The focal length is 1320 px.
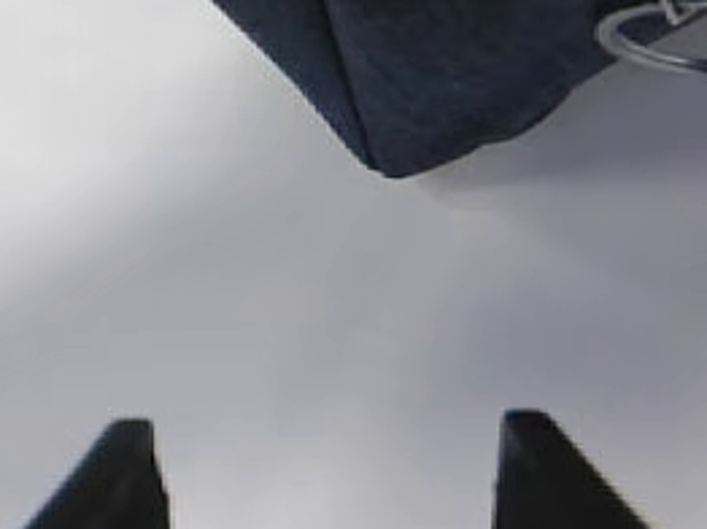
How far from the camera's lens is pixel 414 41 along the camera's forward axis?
192mm

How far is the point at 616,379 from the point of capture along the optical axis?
23.5cm

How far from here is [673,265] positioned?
233mm

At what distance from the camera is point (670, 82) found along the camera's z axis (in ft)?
0.78

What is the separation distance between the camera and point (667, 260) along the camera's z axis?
0.23 metres

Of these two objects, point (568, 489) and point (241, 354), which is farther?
point (241, 354)

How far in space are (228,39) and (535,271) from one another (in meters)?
0.08

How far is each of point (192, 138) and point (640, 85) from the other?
91mm

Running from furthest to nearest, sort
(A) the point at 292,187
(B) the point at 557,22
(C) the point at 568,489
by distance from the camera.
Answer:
(A) the point at 292,187, (B) the point at 557,22, (C) the point at 568,489

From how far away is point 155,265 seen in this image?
27.2cm

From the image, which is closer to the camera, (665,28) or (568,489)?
(568,489)

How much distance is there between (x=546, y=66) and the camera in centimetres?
20.3

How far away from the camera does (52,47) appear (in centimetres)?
28.6

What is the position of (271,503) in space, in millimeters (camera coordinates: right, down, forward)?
(-16, 46, 257)

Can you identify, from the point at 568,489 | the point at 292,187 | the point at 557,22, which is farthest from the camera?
the point at 292,187

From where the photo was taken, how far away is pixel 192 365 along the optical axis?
26.6 centimetres

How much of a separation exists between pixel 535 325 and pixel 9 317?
115 mm

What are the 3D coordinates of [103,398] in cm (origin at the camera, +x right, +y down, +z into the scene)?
(-5.1, 2.8, 27.3)

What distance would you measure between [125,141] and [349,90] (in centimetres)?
7.2

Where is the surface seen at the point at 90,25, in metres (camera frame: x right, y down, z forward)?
(-0.057, -0.052, 0.283)

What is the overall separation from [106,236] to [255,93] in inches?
1.73

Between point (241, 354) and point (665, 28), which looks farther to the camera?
point (241, 354)

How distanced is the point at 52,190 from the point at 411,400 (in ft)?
0.30
